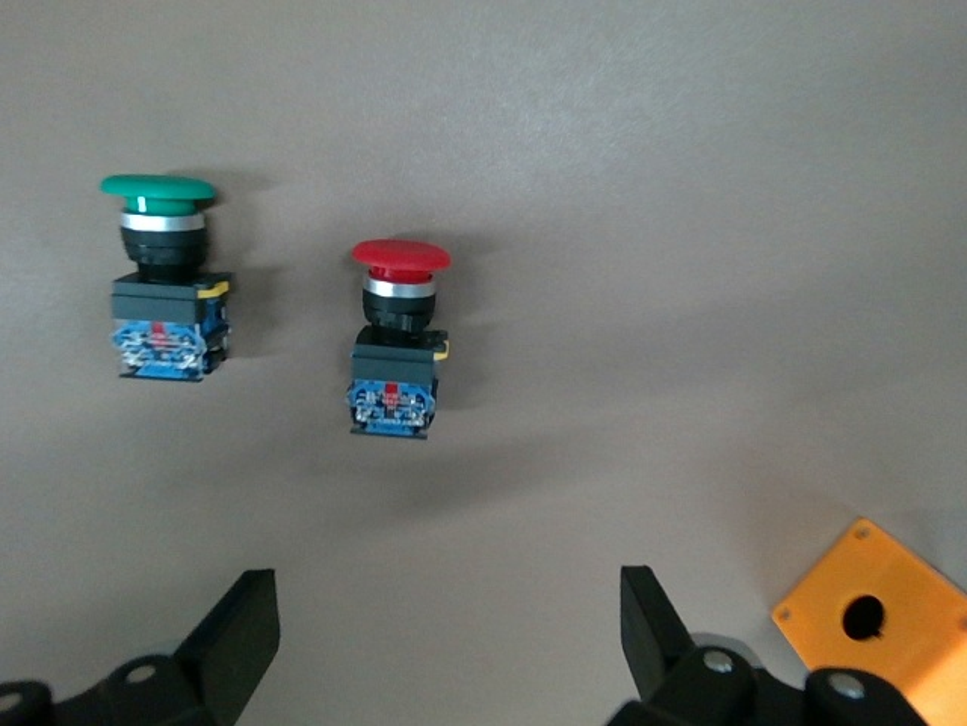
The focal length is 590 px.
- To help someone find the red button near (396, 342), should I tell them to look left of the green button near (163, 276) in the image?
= no
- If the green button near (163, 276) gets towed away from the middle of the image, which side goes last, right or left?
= right
